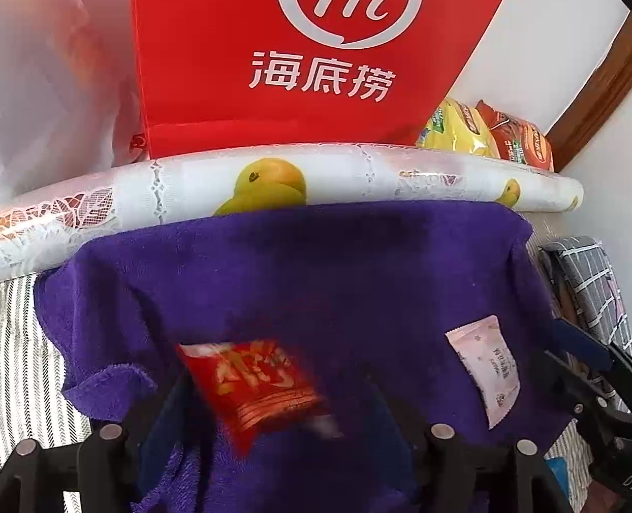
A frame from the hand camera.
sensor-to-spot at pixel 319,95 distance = 19 cm
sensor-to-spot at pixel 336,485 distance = 13 cm
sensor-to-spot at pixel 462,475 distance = 6 cm
